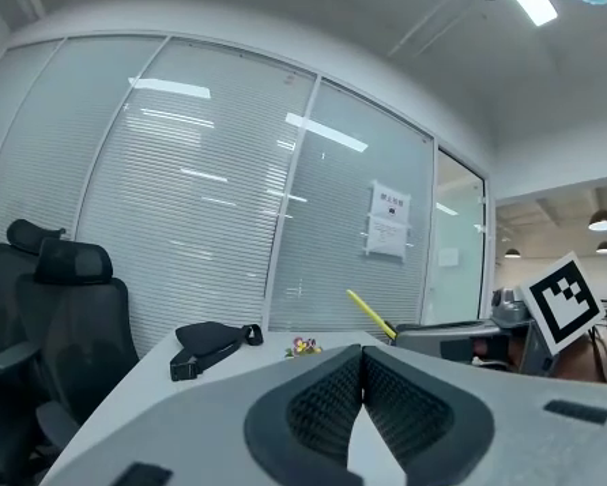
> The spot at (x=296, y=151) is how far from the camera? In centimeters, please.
112 cm
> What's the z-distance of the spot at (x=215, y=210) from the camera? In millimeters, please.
1010 mm
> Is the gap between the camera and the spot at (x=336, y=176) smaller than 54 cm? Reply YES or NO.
NO
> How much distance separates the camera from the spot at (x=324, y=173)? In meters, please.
1.16 m
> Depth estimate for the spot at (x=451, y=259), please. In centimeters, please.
142 cm
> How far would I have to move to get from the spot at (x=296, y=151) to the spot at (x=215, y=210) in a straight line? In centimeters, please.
53 cm
